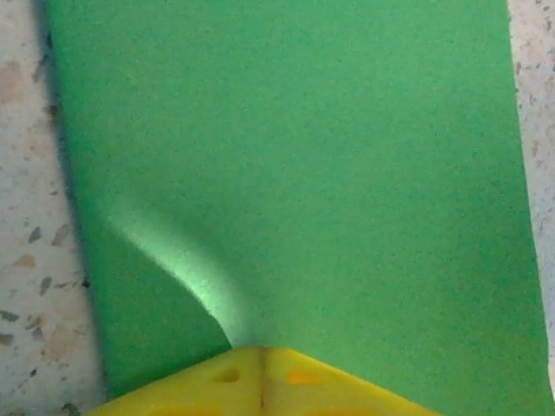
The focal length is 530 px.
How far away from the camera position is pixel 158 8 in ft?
0.24

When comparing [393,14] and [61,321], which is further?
[393,14]

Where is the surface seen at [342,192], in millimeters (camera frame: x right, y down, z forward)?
(12, -3, 98)

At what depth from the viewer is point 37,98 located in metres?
0.07

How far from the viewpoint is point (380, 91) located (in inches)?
3.95

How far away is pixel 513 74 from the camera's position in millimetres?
128

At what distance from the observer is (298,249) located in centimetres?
9.4

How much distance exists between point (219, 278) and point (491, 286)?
2.96 inches

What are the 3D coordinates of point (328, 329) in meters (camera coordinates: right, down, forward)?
(0.009, 0.023, 0.101)

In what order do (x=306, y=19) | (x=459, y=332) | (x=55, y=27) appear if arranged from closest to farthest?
1. (x=55, y=27)
2. (x=306, y=19)
3. (x=459, y=332)

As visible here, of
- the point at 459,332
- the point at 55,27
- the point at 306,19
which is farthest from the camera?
the point at 459,332

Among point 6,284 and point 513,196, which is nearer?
point 6,284

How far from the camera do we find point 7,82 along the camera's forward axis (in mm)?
64

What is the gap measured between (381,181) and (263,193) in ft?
0.09

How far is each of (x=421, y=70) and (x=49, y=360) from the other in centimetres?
8.5

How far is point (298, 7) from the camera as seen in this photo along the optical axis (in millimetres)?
86

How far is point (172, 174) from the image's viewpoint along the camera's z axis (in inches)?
3.07

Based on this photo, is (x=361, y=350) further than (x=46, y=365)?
Yes

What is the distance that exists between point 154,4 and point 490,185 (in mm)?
89

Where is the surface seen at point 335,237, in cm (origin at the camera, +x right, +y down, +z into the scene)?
(1.1, 0.5, 9.9)

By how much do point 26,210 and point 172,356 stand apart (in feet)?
0.10

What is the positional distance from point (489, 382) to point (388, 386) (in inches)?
1.32

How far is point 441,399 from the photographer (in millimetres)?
122
